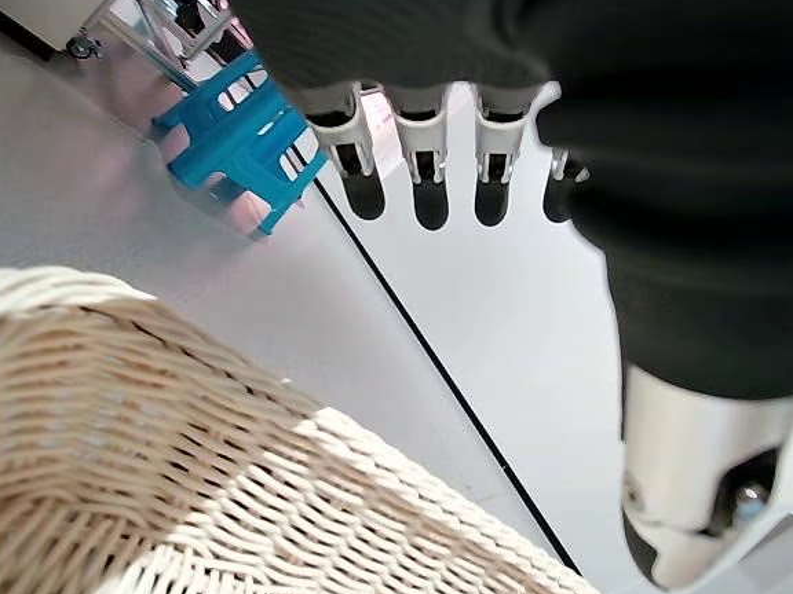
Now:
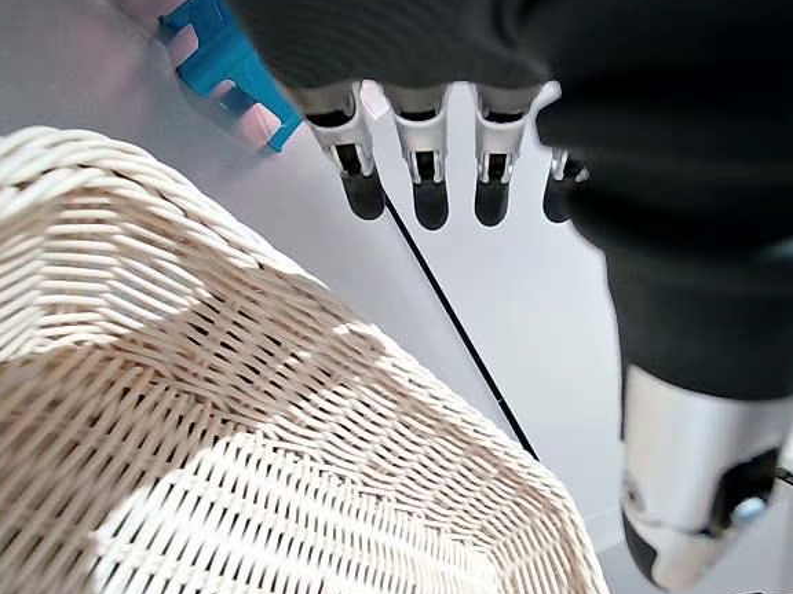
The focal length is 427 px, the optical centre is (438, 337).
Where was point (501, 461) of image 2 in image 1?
[529, 576]
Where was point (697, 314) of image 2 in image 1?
on the gripper
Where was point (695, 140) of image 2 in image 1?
on the gripper
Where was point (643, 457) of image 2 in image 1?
on the gripper
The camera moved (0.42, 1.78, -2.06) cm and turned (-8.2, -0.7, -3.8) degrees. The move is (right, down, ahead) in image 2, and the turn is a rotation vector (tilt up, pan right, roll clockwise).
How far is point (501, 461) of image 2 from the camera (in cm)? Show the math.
Same point in image 1: (529, 576)
Lens distortion: small
Without the rotation = (529, 576) rotated by (8.2, 0.7, 3.8) degrees = (515, 507)
Parallax in y = 507 - 461 = 46 px
Pixels from centre = 507 - 337 = 170 px
Depth = (focal length * move down - pixels from centre * move ahead) / parallax = (427 * 1.78 - 170 * (-2.06)) / 46 = (760.06 - (-350.2)) / 46 = 1110.26 / 46 = 24.1 cm
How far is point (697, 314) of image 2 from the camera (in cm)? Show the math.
Same point in image 1: it moves with the camera, so can't triangulate
Depth by eye: about 5.5 cm
